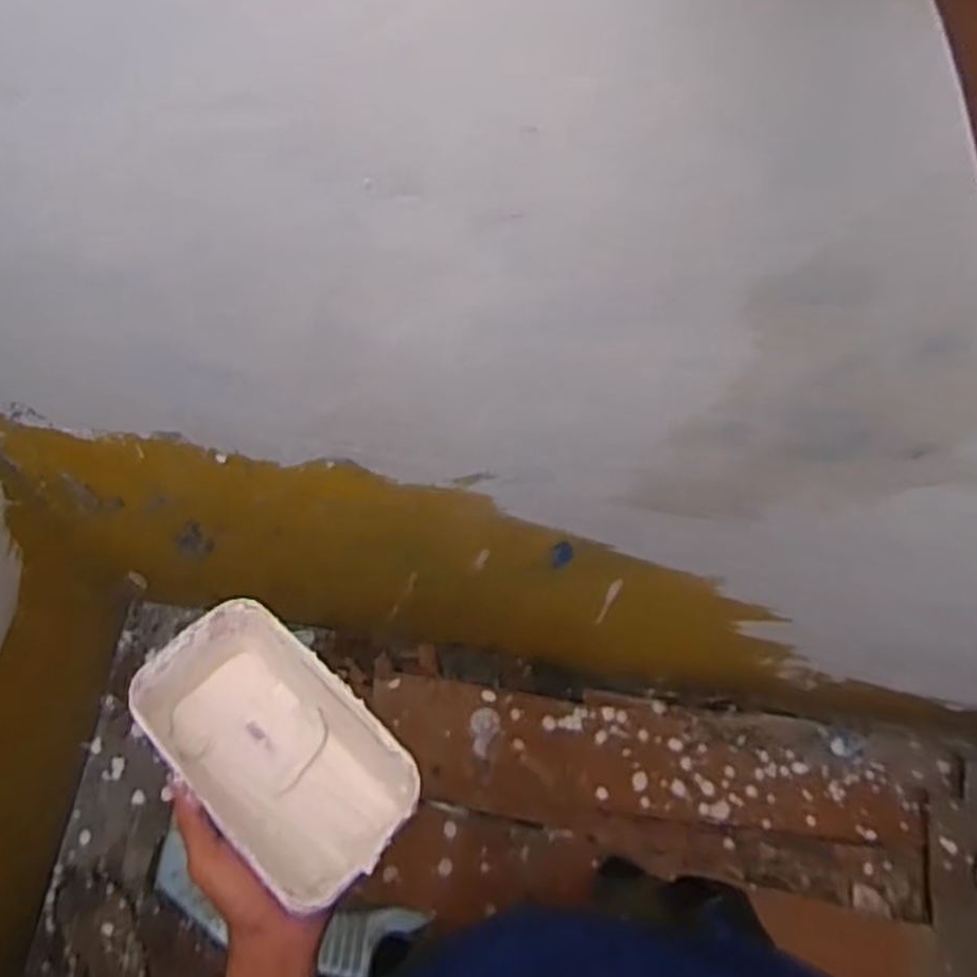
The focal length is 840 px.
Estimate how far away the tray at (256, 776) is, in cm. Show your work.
Endpoints: (175, 637), (374, 869)
True span ≈ 20.6 cm
Apparent span = √((374 − 175)² + (869 − 637)²) = 306 px
Depth = focal length × true span / apparent span = 840 × 20.6 / 306 = 56.5 cm
